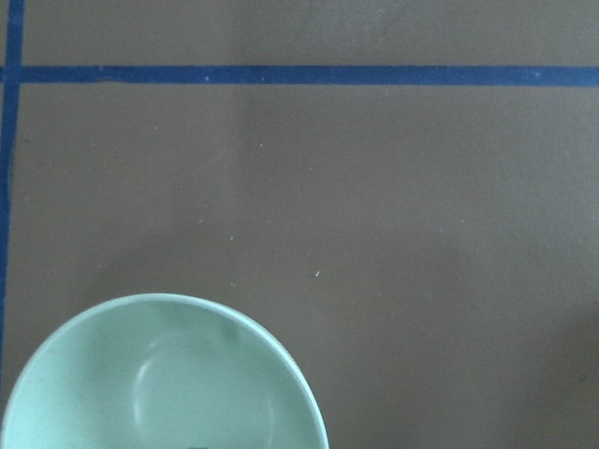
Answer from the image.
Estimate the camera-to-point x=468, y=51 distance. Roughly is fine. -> 22 centimeters
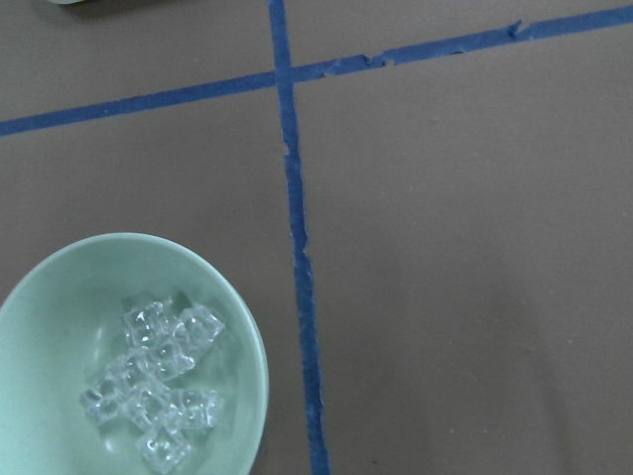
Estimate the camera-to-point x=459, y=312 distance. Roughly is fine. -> 23 centimeters
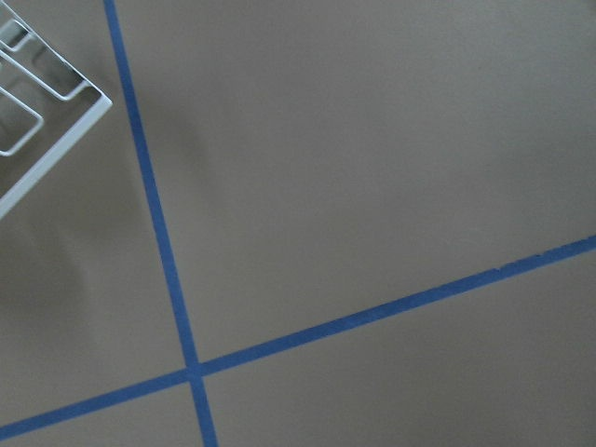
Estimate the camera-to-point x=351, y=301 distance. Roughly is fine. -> 32 centimeters
